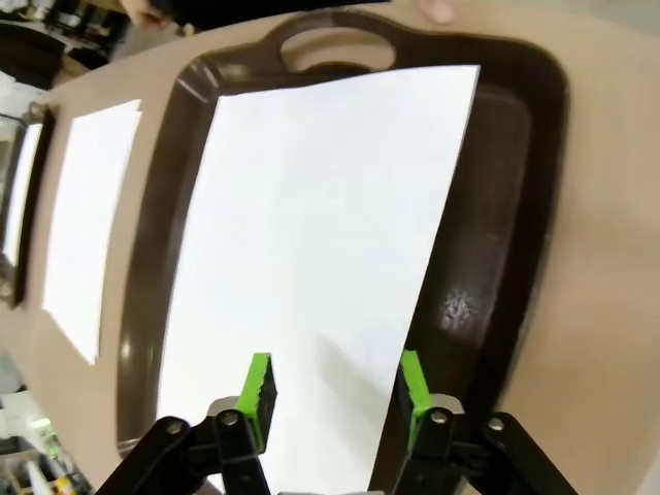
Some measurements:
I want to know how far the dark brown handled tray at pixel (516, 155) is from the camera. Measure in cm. Approximately 16.6 centimeters.
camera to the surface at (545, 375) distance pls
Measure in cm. Roughly 15.8 centimeters from the viewpoint.
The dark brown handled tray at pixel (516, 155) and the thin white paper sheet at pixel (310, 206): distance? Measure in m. It comes to 0.120 meters.
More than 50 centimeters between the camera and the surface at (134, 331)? No
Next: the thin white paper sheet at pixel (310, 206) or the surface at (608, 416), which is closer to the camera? The surface at (608, 416) is the nearer one.
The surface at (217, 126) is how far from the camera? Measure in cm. Looks like 26.7 centimeters.
